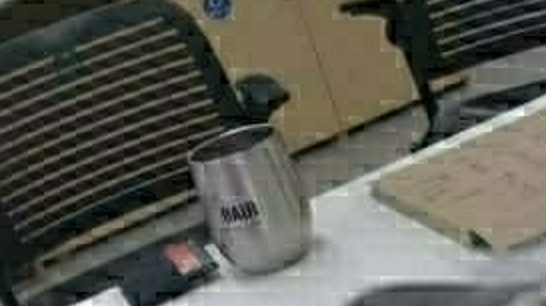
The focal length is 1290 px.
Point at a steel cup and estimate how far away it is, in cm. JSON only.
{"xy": [249, 199], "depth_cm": 94.8}
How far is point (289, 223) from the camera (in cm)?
96.5
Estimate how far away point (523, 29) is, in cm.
206.7
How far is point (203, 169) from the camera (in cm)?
95.0
